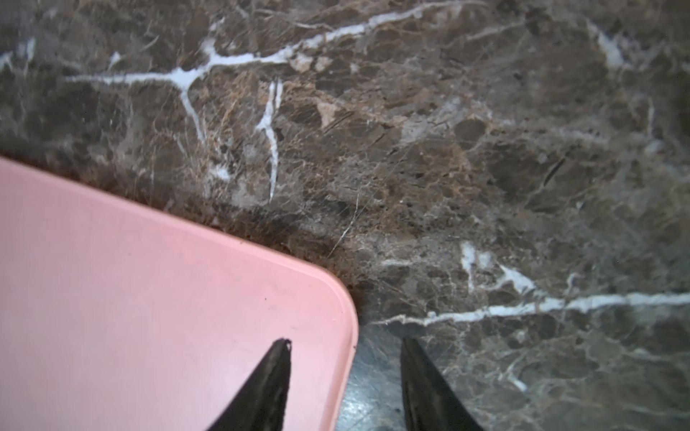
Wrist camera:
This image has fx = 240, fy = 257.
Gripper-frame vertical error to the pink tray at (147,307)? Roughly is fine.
4 cm down
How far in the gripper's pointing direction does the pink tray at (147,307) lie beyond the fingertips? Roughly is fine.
6 cm
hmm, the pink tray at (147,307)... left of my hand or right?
left
